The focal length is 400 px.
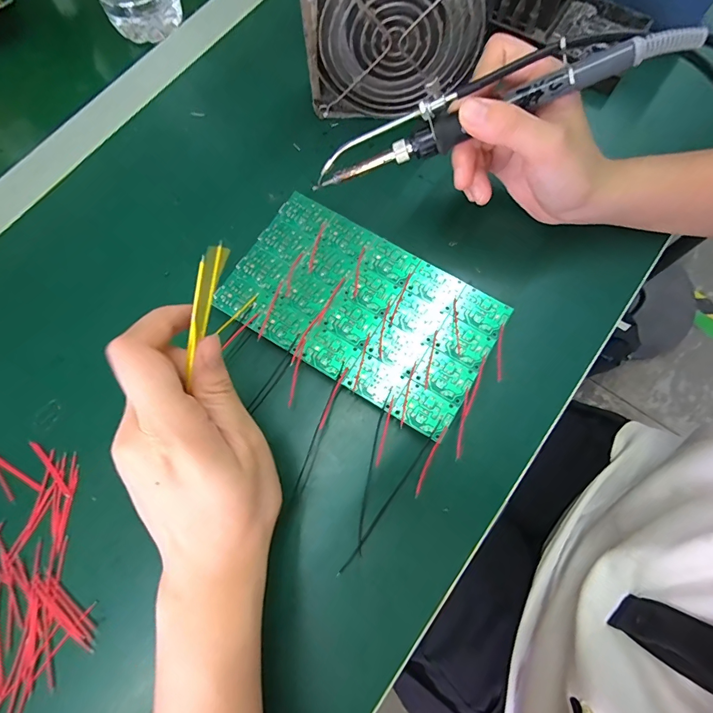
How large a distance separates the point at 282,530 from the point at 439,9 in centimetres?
33.3

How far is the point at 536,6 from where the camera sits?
314 mm

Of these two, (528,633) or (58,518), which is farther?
(528,633)

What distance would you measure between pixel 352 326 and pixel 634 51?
0.21 meters

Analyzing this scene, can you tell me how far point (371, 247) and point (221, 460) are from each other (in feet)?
0.57

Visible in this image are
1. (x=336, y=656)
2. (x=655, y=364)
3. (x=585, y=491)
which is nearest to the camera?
(x=336, y=656)

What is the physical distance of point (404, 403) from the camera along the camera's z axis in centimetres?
25.1

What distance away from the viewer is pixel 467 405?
0.25 meters

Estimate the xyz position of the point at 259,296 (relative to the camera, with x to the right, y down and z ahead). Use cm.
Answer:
(-6.5, -4.0, 27.1)

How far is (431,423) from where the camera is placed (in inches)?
9.72

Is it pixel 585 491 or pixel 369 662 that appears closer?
pixel 369 662

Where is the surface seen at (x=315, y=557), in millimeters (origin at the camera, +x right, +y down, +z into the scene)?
(-24, 118, 237)

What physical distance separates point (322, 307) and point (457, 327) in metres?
0.09

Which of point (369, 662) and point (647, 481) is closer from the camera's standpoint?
point (369, 662)

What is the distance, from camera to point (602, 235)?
28.9 centimetres

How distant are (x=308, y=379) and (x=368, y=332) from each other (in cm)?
5.0

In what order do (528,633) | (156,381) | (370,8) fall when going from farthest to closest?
(528,633)
(370,8)
(156,381)

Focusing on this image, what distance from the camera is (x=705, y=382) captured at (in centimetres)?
103.3

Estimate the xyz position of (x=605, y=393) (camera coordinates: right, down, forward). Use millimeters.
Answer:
(637, 96, 1034)

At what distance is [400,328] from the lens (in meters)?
0.26

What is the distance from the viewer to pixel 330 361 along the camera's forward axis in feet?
0.85

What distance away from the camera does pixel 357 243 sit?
0.922 feet

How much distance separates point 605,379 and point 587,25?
2.942 feet
